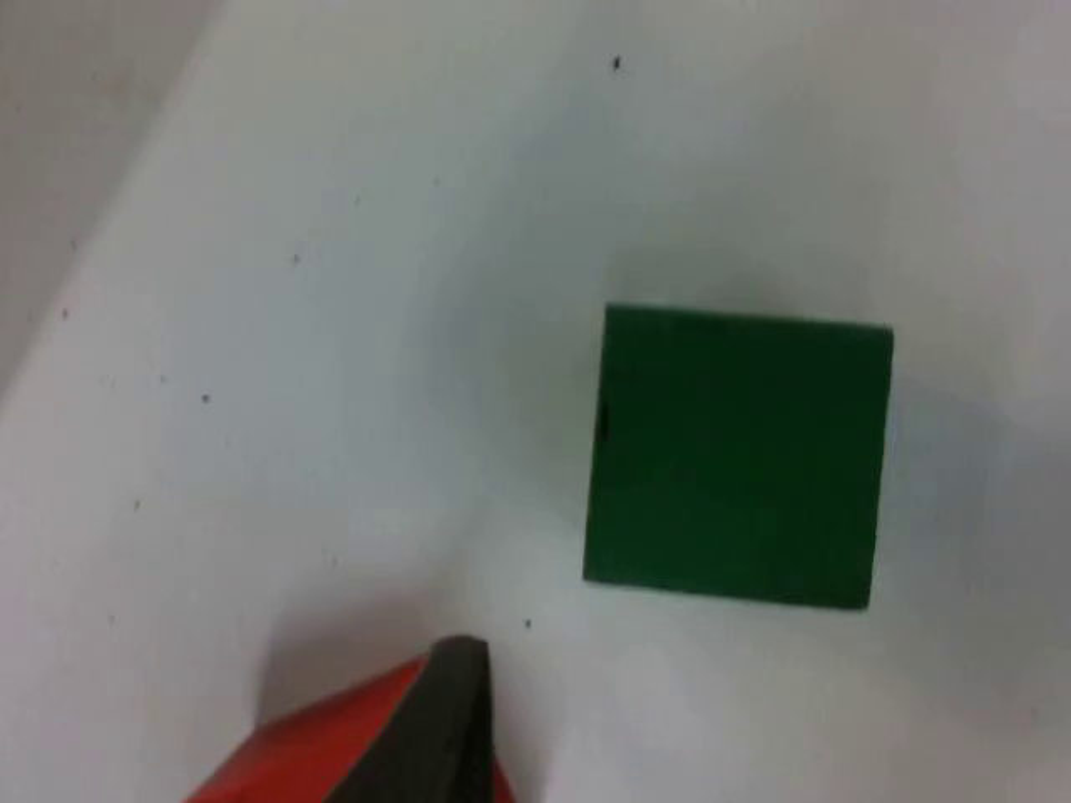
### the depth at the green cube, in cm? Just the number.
17.5

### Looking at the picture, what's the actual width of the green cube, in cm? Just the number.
4.9

